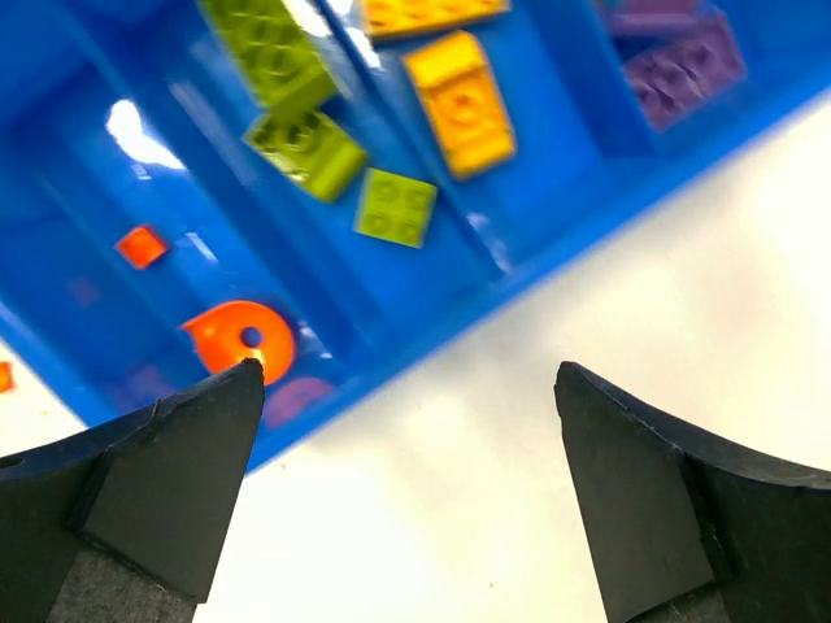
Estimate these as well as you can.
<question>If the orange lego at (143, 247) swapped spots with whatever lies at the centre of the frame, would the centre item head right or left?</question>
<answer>left</answer>
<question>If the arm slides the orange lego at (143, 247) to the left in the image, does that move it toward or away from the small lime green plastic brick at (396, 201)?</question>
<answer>away from</answer>
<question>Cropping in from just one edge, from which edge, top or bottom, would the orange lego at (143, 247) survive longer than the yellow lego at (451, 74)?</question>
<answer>top</answer>
